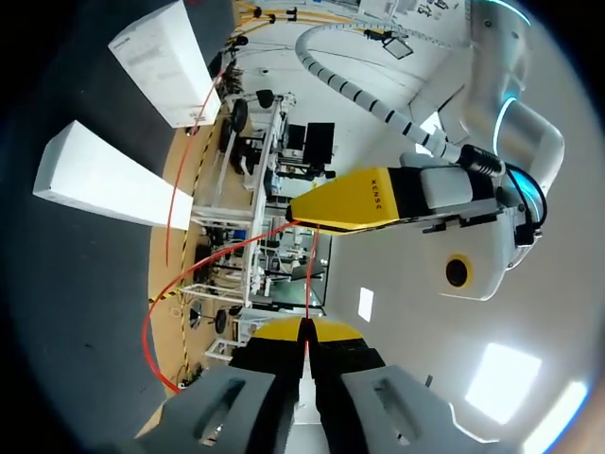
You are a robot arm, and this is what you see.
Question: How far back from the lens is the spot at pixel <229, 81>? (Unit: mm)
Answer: 1814 mm

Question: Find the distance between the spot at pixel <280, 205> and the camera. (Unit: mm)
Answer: 5361 mm

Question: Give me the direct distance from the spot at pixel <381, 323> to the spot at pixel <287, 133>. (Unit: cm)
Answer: 311.0 cm

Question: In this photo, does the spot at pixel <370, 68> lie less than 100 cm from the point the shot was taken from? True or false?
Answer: false

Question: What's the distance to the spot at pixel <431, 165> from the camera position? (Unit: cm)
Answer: 9.2 cm

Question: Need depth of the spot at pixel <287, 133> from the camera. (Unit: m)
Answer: 2.350 m

